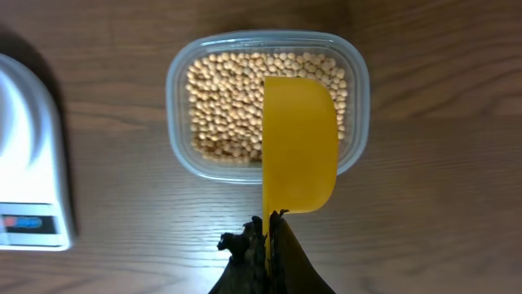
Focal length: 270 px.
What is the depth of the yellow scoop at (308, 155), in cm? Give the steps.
Actual size: about 2.9 cm
Opposite edges: (263, 155), (337, 155)
Size in the image = 337 - 263 = 74 px
Distance from the camera = focal length * actual size / size in the image = 270 * 2.9 / 74 = 10.6 cm
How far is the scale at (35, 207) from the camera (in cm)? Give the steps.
Actual size: about 19.4 cm
Opposite edges: (36, 77), (36, 250)
Size in the image = 250 - 77 = 173 px
Distance from the camera = focal length * actual size / size in the image = 270 * 19.4 / 173 = 30.3 cm
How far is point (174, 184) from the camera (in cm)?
29.9
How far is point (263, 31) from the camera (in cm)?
20.7
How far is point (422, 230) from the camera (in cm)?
29.4
